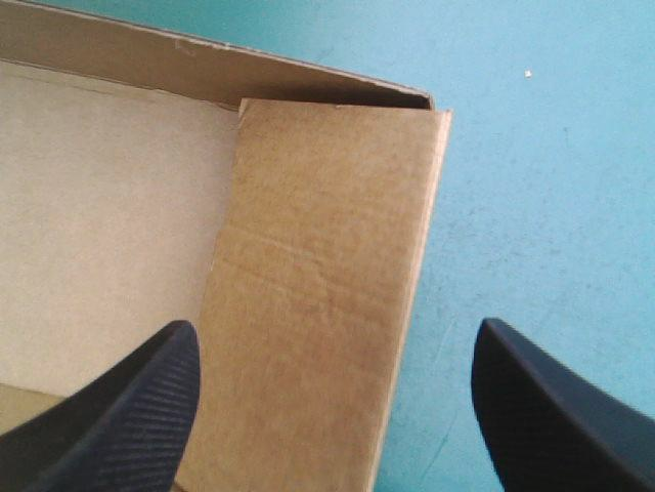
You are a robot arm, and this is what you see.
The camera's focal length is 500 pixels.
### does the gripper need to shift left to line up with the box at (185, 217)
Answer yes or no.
Yes.

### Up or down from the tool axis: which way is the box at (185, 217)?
Down.

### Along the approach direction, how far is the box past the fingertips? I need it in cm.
16.2 centimetres.

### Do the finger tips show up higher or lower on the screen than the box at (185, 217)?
Lower.

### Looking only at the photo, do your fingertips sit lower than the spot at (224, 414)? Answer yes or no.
No.

